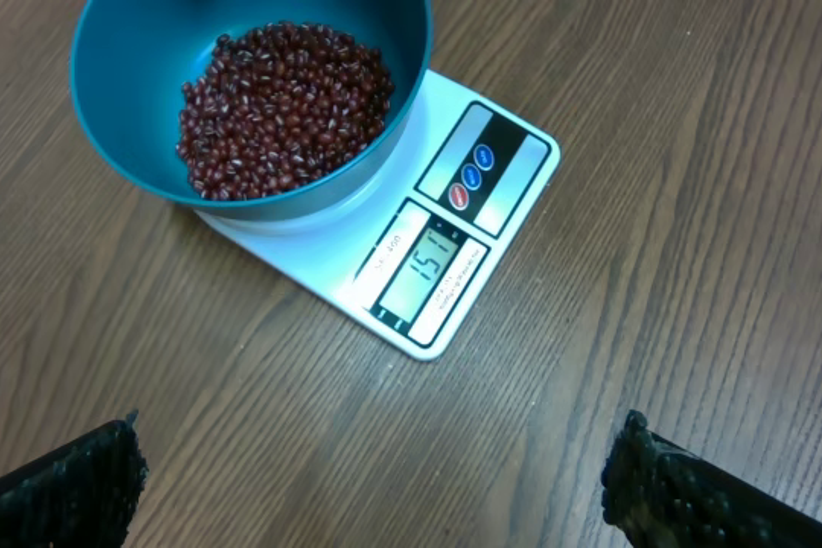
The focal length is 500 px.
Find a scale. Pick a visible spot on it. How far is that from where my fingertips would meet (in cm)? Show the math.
Where the fingertips would meet: pixel (378, 450), depth ≈ 9.5 cm
Scale: pixel (393, 253), depth ≈ 27.7 cm
Ahead = object depth - fingertip depth = 27.7 - 9.5 = 18.2 cm
Right of the fingertips ≈ 0.7 cm
Down from the fingertips ≈ -4.6 cm
Total distance = √(ahead² + right² + down²) = √(18.2² + 0.7² + (-4.6)²) = 18.8 cm
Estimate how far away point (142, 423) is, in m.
0.284
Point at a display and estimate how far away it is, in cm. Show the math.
Location: (417, 276)
Edges: (394, 314), (442, 235)
Size in the image = √((442 - 394)² + (314 - 235)²) = 92 px
True size ≈ 5.2 cm
Depth = focal length × true size / size in the image = 500 × 5.2 / 92 = 28.3 cm
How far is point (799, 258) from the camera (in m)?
0.273
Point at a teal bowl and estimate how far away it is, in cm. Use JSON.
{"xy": [143, 38], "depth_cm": 26.1}
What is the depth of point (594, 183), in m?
0.296
